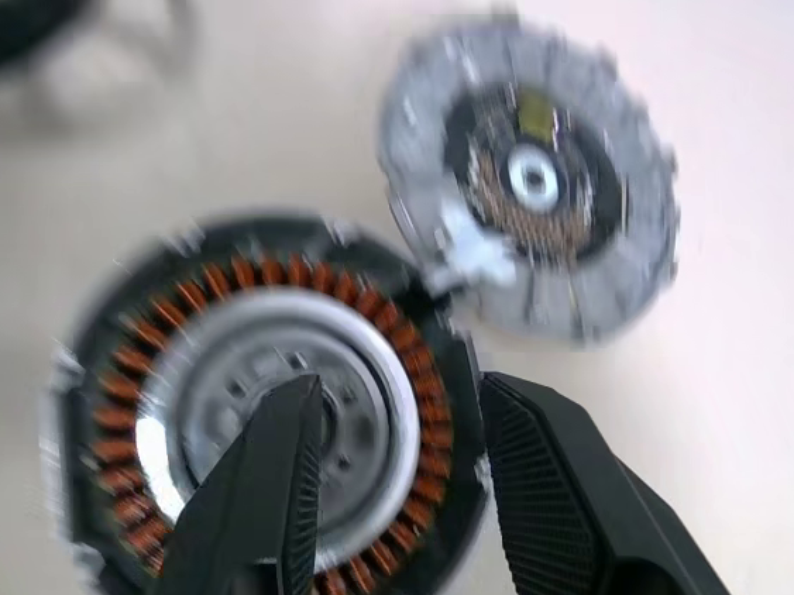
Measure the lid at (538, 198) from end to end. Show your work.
Physical size ≈ 8.8 cm
Edge pixels: (454, 26), (606, 335)
Apparent size = √((606 − 454)² + (335 − 26)²) = 344 px
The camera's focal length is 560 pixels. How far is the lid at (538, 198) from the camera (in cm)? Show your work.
Distance from the camera = focal length × physical size ÷ apparent size = 560 × 8.8 ÷ 344 = 14.3 cm
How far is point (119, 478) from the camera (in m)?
0.10
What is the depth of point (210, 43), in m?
0.15
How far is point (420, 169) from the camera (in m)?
0.13
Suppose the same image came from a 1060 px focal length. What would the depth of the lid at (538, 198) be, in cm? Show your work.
Distance from the camera = focal length × physical size ÷ apparent size = 1060 × 8.8 ÷ 344 = 27.1 cm
